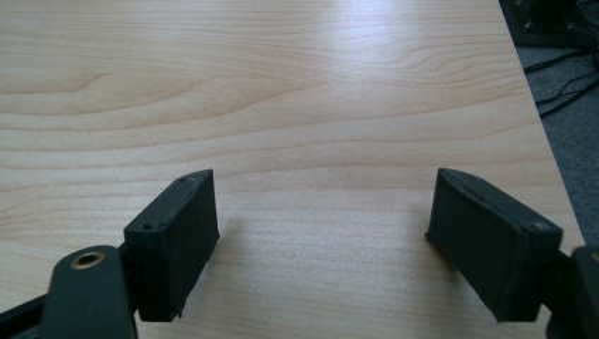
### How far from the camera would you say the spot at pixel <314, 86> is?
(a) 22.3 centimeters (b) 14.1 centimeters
(b) 14.1 centimeters

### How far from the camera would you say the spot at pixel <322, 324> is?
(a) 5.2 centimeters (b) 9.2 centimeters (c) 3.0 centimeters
(b) 9.2 centimeters

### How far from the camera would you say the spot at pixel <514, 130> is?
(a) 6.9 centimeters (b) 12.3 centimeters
(b) 12.3 centimeters

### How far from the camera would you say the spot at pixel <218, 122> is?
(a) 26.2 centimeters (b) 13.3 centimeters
(b) 13.3 centimeters

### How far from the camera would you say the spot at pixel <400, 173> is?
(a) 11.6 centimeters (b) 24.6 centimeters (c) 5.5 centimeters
(a) 11.6 centimeters

